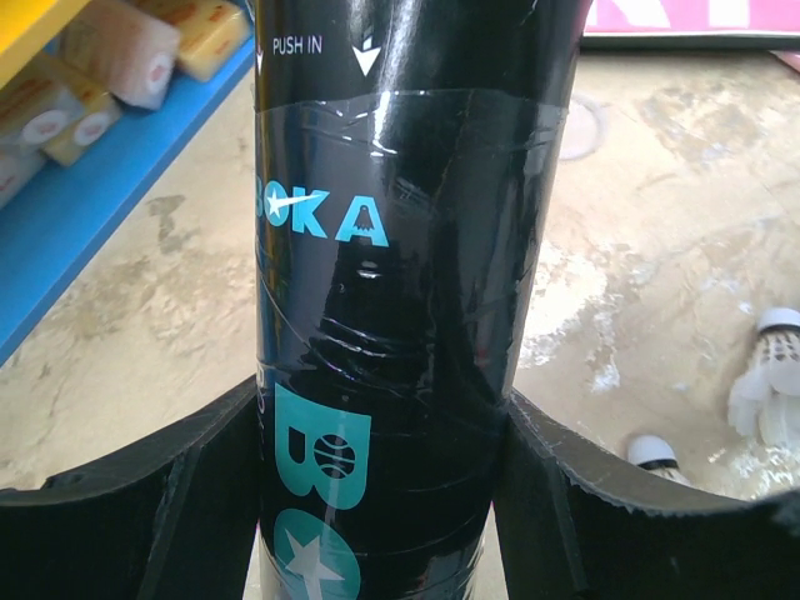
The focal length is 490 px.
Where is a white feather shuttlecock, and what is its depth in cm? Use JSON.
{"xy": [765, 396], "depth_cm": 27.3}
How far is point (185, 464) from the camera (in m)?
0.08
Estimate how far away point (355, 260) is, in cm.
8.4
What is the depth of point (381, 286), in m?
0.09
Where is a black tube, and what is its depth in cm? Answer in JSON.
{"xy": [409, 121], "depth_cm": 7.8}
